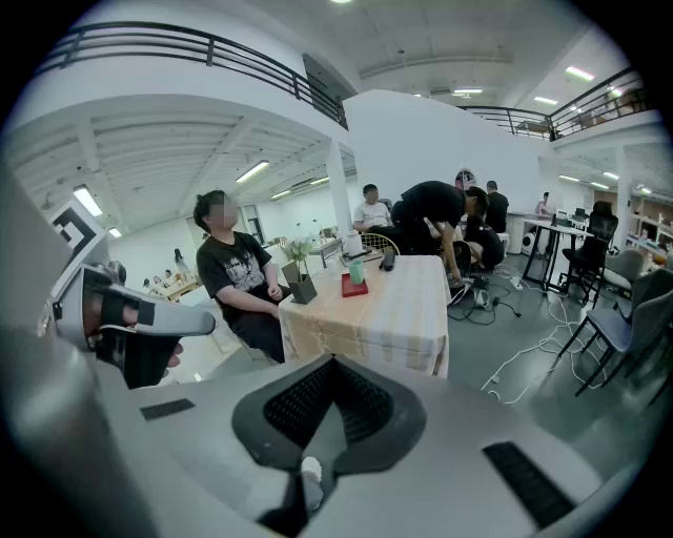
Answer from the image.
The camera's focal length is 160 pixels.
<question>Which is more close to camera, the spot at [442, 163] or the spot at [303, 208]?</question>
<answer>The spot at [442, 163].</answer>
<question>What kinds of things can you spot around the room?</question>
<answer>I can see a cloth-covered table, a plant, a green cup, a red tray, several chairs, loose cables, ceiling lights, railings and a number of people.</answer>
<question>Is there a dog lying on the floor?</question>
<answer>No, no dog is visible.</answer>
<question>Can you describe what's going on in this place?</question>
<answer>A wide fisheye view shows a bright, white-walled hall with an upper level behind black railings. A person in a dark T-shirt sits beside a table with a checked cloth, while others behind it sit or bend over equipment. Cables run across the grey floor near some chairs on the right.</answer>
